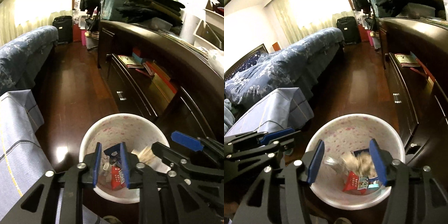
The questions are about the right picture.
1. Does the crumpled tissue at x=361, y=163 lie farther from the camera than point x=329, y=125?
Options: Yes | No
Yes
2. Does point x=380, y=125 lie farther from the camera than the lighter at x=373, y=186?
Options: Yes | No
No
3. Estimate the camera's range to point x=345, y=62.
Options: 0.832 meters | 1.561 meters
1.561 meters
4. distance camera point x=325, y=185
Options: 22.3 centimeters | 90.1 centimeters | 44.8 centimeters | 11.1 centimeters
22.3 centimeters
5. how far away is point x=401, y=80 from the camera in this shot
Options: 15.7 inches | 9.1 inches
15.7 inches
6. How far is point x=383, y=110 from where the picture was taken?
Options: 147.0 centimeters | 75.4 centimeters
75.4 centimeters
